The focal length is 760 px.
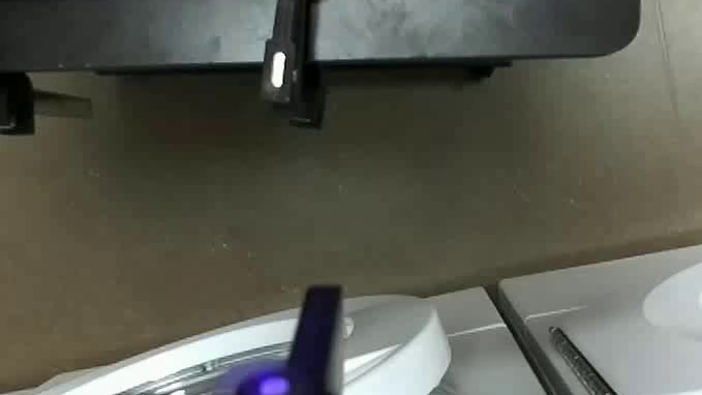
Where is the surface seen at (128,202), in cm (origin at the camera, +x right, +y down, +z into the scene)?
(-33.3, 0.8, 117.2)

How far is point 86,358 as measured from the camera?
1188 millimetres

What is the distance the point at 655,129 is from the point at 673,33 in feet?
0.516

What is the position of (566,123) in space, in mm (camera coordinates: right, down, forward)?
(355, -122, 1233)

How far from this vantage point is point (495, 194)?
124.5cm

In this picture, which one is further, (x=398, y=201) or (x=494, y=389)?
(x=398, y=201)

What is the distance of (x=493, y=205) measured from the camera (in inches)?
49.04

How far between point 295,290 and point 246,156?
219 millimetres

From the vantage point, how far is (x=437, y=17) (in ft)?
1.460

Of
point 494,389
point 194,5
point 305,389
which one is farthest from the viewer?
point 494,389

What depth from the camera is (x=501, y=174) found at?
4.076ft

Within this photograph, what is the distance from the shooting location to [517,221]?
1247 millimetres

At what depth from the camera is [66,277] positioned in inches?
46.38

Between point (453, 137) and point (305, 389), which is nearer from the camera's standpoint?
point (305, 389)

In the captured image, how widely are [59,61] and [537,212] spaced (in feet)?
3.055

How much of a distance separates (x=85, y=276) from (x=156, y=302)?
0.112 m

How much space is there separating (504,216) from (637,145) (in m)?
0.250

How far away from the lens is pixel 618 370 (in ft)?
1.927

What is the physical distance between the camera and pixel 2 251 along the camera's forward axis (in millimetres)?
1176

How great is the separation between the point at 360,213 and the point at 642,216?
0.474 metres

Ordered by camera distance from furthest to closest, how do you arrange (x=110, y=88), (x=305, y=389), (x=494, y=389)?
(x=110, y=88)
(x=494, y=389)
(x=305, y=389)

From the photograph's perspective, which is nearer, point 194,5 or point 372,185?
point 194,5

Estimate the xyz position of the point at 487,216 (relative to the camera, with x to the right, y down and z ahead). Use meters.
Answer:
(0.228, 0.032, 1.247)
